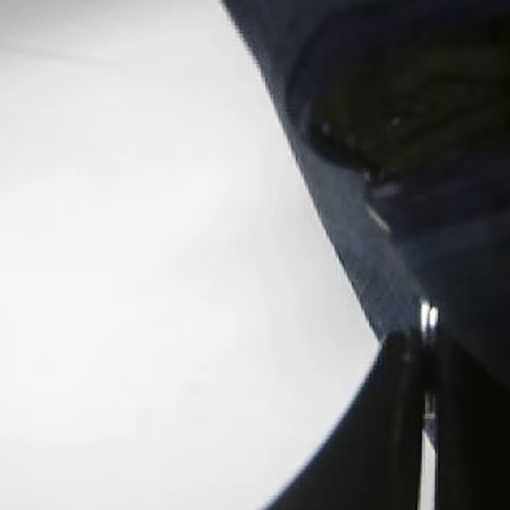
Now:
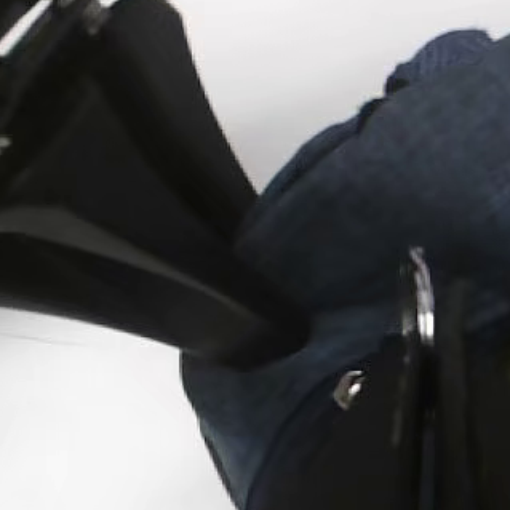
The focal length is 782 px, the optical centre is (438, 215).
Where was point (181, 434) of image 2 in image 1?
[230, 175]
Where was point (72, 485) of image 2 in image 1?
[90, 227]
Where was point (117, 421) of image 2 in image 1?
[147, 156]
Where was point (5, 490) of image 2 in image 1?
[4, 229]
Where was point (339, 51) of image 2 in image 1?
out of view
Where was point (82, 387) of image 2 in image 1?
[102, 116]
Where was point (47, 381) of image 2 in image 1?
[58, 106]
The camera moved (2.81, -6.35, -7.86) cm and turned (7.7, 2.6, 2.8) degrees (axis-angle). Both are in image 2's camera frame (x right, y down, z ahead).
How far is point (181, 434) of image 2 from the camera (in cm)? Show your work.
Same point in image 1: (230, 175)
Lens distortion: small
Corrected for the turn = (230, 175) rotated by (-7.7, -2.6, -2.8) degrees = (192, 292)
Shift in y = 292 − 434 = -142 px
Pixels from centre = 292 − 215 = 77 px
Depth = (focal length × move down − pixels from centre × move ahead) / shift = (782 × (-6.35) − 77 × (-7.86)) / (-142) = (-4965.7 − (-605.22)) / (-142) = -4360.48 / (-142) = 30.7 cm
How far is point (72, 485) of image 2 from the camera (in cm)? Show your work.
Same point in image 1: (90, 227)
Lens distortion: small
Corrected for the turn = (90, 227) rotated by (-7.7, -2.6, -2.8) degrees = (45, 353)
Shift in y = 353 − 485 = -132 px
Pixels from centre = 353 − 215 = 138 px
Depth = (focal length × move down − pixels from centre × move ahead) / shift = (782 × (-6.35) − 138 × (-7.86)) / (-132) = (-4965.7 − (-1084.68)) / (-132) = -3881.02 / (-132) = 29.4 cm
